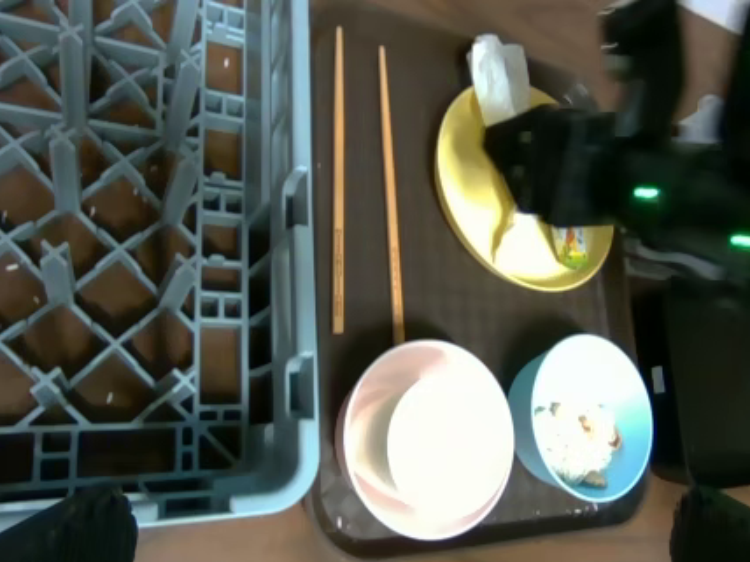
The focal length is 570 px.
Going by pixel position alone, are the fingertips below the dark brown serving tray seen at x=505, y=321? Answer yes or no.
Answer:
Yes.
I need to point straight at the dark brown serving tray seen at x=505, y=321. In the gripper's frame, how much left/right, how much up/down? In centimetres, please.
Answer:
8.8 centimetres right, 13.1 centimetres down.
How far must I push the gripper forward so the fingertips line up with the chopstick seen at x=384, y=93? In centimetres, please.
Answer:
40.0 centimetres.
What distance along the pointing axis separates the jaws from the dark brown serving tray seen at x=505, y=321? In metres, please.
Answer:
0.335 metres.
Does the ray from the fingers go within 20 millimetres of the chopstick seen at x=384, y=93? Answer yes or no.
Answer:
No.
